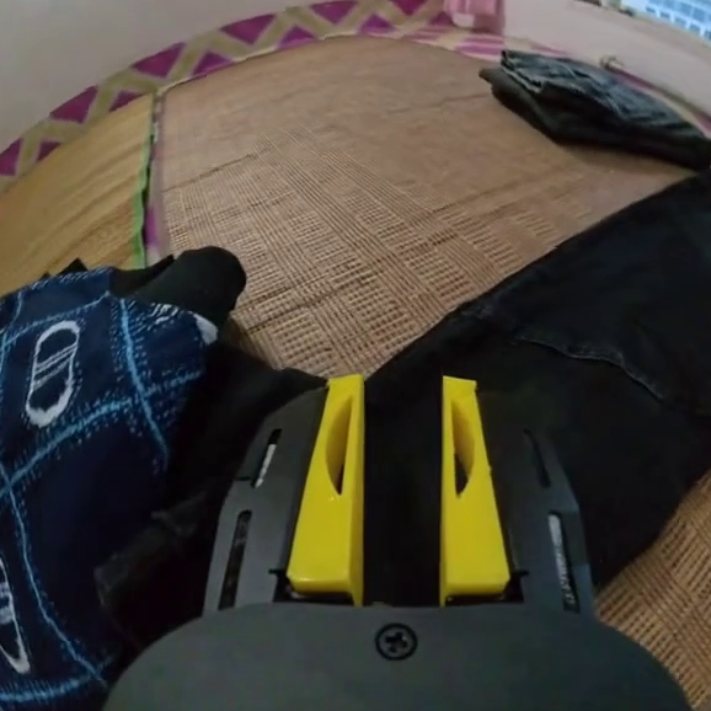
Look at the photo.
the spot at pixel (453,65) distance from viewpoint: 0.718 m.
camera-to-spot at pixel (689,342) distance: 0.204 m.
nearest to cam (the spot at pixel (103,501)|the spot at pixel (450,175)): The spot at pixel (103,501).
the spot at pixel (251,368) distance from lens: 0.214 m.
